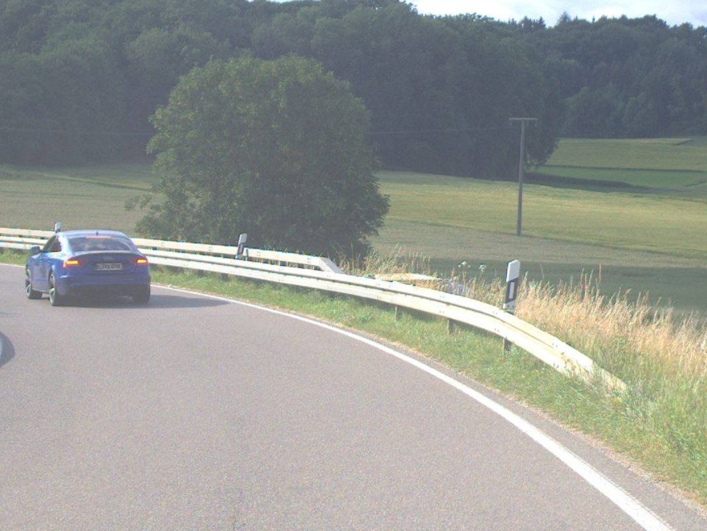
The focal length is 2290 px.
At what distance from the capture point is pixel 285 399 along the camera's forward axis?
21.3 metres

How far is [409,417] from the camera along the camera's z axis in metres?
19.2

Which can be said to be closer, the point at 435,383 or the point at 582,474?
the point at 582,474

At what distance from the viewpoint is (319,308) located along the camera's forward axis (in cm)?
3868

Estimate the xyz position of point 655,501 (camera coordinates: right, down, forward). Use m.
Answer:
(1.75, 1.35, 13.16)

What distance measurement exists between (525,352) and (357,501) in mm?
11349

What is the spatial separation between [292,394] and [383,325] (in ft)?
37.3

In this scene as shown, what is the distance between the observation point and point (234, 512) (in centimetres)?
1298

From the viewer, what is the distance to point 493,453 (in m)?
16.2

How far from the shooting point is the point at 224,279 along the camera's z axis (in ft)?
157

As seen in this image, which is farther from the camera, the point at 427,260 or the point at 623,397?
the point at 427,260

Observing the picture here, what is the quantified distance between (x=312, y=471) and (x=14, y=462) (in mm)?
2325

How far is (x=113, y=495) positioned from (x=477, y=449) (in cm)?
348

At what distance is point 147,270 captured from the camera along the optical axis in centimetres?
4133

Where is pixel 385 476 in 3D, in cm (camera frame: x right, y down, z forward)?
(21, 135, 1469)

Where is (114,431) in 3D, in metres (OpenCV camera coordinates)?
(-1.91, 1.32, 18.36)

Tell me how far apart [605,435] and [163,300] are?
25.3 meters

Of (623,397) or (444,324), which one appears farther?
(444,324)

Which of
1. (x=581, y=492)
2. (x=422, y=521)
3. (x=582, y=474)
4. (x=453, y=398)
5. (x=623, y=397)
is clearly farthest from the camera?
(x=453, y=398)

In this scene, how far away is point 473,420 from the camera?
18.7 meters

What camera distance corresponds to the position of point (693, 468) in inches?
572

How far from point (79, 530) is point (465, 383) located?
1098 centimetres

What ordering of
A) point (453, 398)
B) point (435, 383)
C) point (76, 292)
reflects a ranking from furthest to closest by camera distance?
point (76, 292) → point (435, 383) → point (453, 398)
